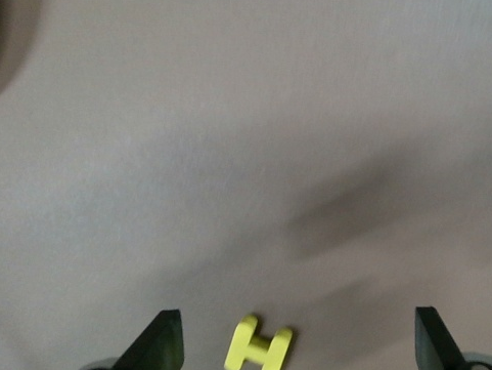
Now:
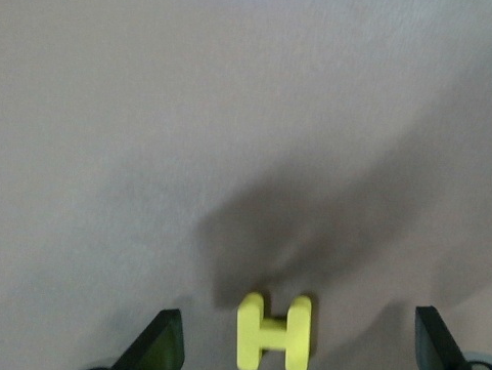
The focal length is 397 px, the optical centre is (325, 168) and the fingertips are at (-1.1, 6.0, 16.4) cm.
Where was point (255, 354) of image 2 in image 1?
[241, 361]
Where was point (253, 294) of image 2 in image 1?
[250, 316]
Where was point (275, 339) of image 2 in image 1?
[258, 355]
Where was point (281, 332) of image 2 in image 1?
[264, 351]
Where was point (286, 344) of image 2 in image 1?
[266, 361]
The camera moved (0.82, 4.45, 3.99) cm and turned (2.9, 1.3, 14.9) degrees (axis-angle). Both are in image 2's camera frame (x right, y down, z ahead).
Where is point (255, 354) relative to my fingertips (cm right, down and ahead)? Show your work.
In image 1: (241, 361)
Lens distortion: small
Without the rotation = (241, 361) rotated by (-2.9, -1.3, -14.9) degrees = (286, 404)
Shift in y = 404 − 354 = 50 px
Pixels from centre = 404 − 168 = 236 px
Depth = (focal length × move down − pixels from centre × move ahead) ÷ shift = (397 × 4.45 − 236 × 3.99) ÷ 50 = (1766.65 − 941.64) ÷ 50 = 825.01 ÷ 50 = 16.5 cm
Right of the camera = (x − centre x) × depth ÷ focal length = (255 − 325) × 16.5 ÷ 397 = -2.9 cm
Down from the camera = (y − centre y) × depth ÷ focal length = (354 − 168) × 16.5 ÷ 397 = 7.7 cm
From the fingertips = (right, down, depth) − fingertips = (-2.9, 7.7, 16.5) − (-1.1, 6.0, 16.4) = (-1.8, 1.7, 0.1) cm
Between the fingers? no
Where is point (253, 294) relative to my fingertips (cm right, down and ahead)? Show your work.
In image 1: (250, 316)
Lens distortion: small
Without the rotation = (250, 316) rotated by (-2.9, -1.3, -14.9) degrees = (283, 356)
Shift in y = 356 − 294 = 62 px
Pixels from centre = 356 − 168 = 188 px
Depth = (focal length × move down − pixels from centre × move ahead) ÷ shift = (397 × 4.45 − 188 × 3.99) ÷ 62 = (1766.65 − 750.12) ÷ 62 = 1016.53 ÷ 62 = 16.4 cm
Right of the camera = (x − centre x) × depth ÷ focal length = (253 − 325) × 16.4 ÷ 397 = -3.0 cm
Down from the camera = (y − centre y) × depth ÷ focal length = (294 − 168) × 16.4 ÷ 397 = 5.2 cm
From the fingertips = (right, down, depth) − fingertips = (-3.0, 5.2, 16.4) − (-1.1, 6.0, 16.4) = (-1.9, -0.8, 0.0) cm
Between the fingers? yes
